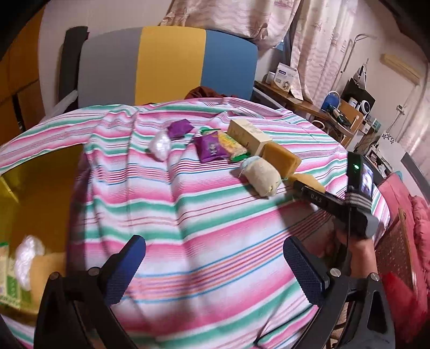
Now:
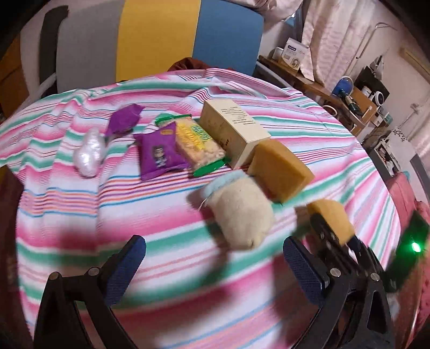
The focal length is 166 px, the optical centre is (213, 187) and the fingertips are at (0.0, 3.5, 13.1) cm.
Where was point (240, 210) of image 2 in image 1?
[264, 171]
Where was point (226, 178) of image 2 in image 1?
[253, 158]
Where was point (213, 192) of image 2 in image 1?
[247, 165]
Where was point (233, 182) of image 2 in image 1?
[257, 160]
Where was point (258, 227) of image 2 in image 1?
[273, 180]
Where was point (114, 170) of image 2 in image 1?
[183, 155]
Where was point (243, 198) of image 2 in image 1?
[264, 166]
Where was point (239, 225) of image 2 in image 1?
[264, 179]
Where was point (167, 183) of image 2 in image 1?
[216, 165]
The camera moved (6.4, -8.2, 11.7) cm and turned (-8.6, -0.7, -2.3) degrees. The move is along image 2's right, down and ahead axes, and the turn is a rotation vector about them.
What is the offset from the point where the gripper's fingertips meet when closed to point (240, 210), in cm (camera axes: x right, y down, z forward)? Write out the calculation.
Same point in image 1: (264, 171)
Lens distortion: small
Without the rotation = (264, 171) rotated by (8.6, 0.7, 2.3) degrees = (269, 147)
Shift in y = 147 - 210 = -63 px
Pixels from centre = 147 - 187 = -40 px
Depth = (focal length * move down - pixels from centre * move ahead) / shift = (166 * (-8.2) - (-40) * 11.7) / (-63) = (-1361.2 - (-468)) / (-63) = -893.2 / (-63) = 14.2 cm
Right of the camera = (x - centre x) * depth / focal length = (240 - 213) * 14.2 / 166 = 2.3 cm
Down from the camera = (y - centre y) * depth / focal length = (210 - 187) * 14.2 / 166 = 2.0 cm
From the fingertips = (right, down, depth) - fingertips = (2.3, 2.0, 14.2) - (0.0, 3.5, 13.1) = (2.3, -1.5, 1.1) cm
Between the fingers? maybe
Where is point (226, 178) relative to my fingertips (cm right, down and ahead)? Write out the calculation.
Same point in image 1: (253, 158)
Lens distortion: small
Without the rotation = (253, 158) rotated by (8.6, 0.7, 2.3) degrees = (258, 133)
Shift in y = 133 - 178 = -45 px
Pixels from centre = 133 - 187 = -54 px
Depth = (focal length * move down - pixels from centre * move ahead) / shift = (166 * (-8.2) - (-54) * 11.7) / (-45) = (-1361.2 - (-631.8)) / (-45) = -729.4 / (-45) = 16.2 cm
Right of the camera = (x - centre x) * depth / focal length = (226 - 213) * 16.2 / 166 = 1.3 cm
Down from the camera = (y - centre y) * depth / focal length = (178 - 187) * 16.2 / 166 = -0.9 cm
From the fingertips = (right, down, depth) - fingertips = (1.3, -0.9, 16.2) - (0.0, 3.5, 13.1) = (1.3, -4.4, 3.1) cm
Between the fingers? no
